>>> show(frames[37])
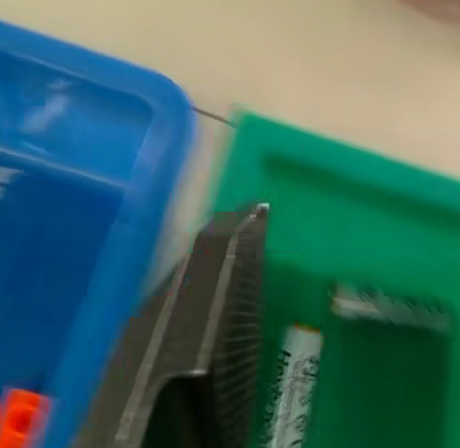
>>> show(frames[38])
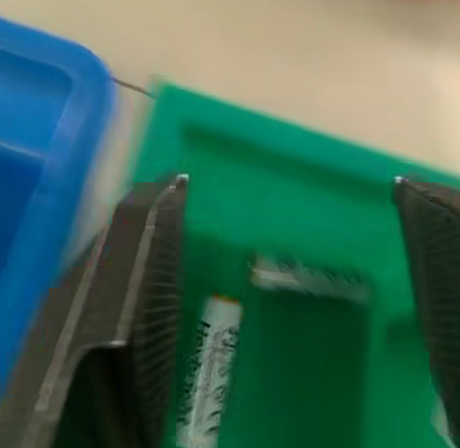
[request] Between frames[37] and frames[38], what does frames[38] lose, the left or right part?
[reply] left
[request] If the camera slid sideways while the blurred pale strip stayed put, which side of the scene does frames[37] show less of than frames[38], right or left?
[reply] right
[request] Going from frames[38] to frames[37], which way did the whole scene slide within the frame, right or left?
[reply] right
